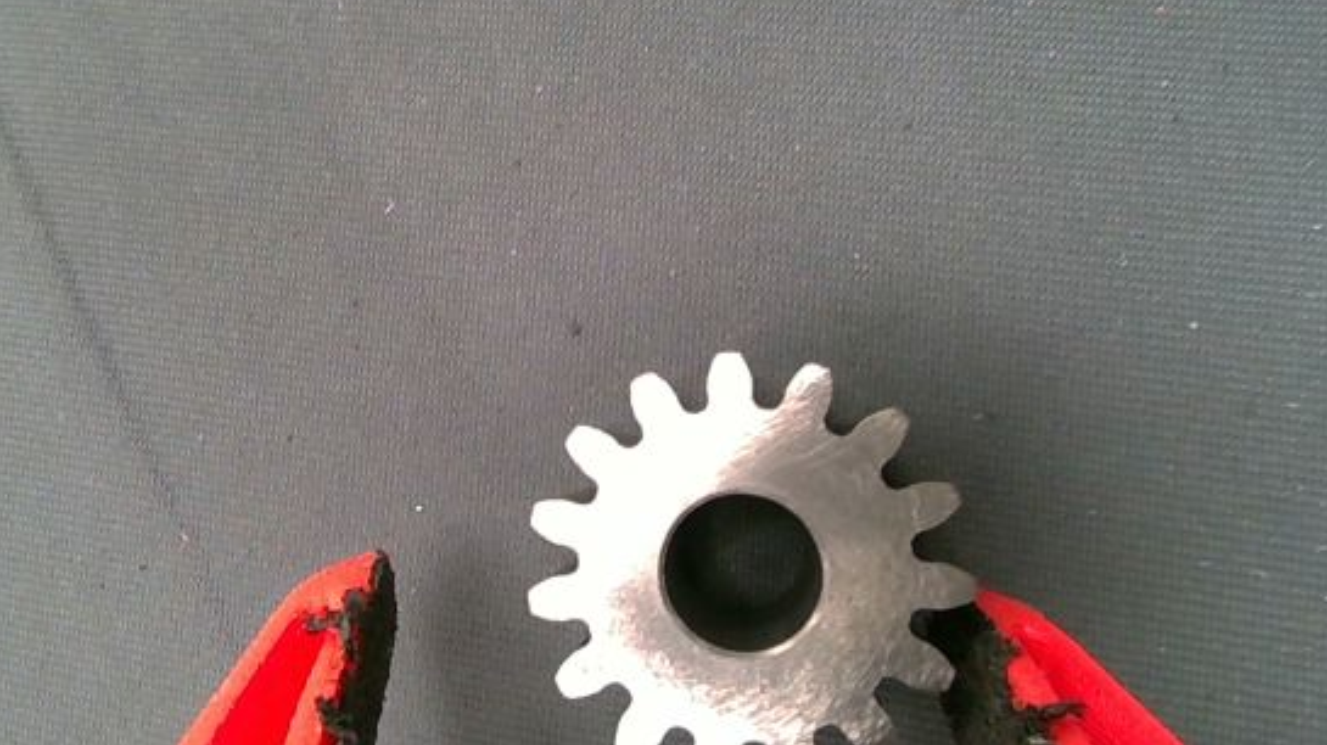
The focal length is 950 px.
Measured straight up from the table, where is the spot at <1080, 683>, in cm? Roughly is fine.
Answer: 3
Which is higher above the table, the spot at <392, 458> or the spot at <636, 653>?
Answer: spot at <636, 653>
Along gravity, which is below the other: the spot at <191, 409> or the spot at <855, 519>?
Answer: spot at <191, 409>
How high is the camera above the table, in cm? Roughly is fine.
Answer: 12
